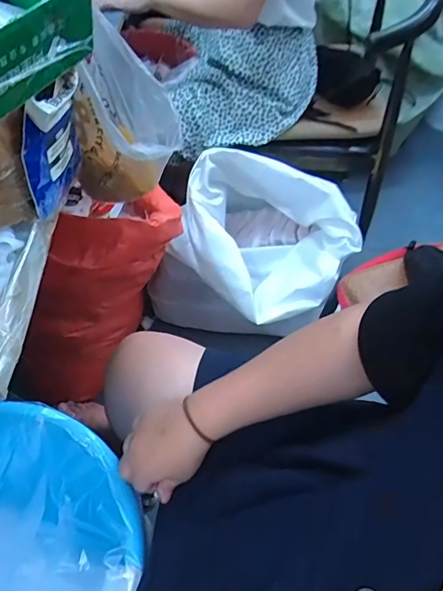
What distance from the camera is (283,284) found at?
101.3cm

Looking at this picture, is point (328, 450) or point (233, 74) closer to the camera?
point (328, 450)

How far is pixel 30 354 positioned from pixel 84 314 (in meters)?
0.17

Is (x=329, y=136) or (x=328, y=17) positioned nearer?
(x=329, y=136)

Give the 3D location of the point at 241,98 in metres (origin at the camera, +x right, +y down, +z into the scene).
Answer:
(0.046, -0.460, 1.073)

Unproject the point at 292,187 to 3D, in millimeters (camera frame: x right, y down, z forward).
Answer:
(157, -239, 1019)

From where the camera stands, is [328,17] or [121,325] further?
[328,17]

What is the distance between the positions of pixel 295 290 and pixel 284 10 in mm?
639

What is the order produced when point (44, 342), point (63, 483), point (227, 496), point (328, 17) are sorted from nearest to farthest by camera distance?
1. point (227, 496)
2. point (63, 483)
3. point (44, 342)
4. point (328, 17)

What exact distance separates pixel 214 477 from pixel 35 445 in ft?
0.77

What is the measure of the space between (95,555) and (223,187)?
744mm

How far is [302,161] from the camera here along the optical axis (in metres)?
1.15

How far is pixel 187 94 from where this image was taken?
1.09 metres

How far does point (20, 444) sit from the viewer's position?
570 millimetres

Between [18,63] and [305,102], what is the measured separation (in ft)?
3.06

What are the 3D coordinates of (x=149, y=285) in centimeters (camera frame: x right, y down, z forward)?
(-18.2, -2.6, 117.5)

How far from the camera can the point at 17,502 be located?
1.959ft

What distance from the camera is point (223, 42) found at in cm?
110.1

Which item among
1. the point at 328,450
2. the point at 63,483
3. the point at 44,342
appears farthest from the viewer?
the point at 44,342

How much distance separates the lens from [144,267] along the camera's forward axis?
3.105 feet

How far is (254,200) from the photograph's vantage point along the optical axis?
114.1cm

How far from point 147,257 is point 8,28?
625mm

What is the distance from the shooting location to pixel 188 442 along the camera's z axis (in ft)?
1.61
